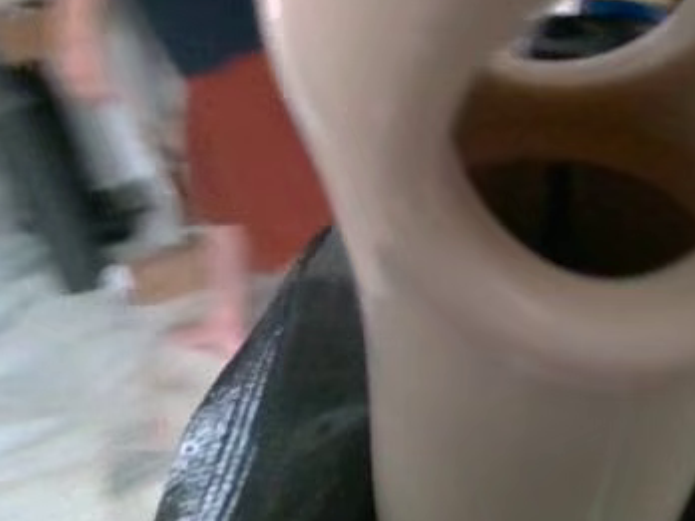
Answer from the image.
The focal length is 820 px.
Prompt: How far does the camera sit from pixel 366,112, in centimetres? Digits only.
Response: 5.4

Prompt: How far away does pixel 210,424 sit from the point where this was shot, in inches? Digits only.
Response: 2.5

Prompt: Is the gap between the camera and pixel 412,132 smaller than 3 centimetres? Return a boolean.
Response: false

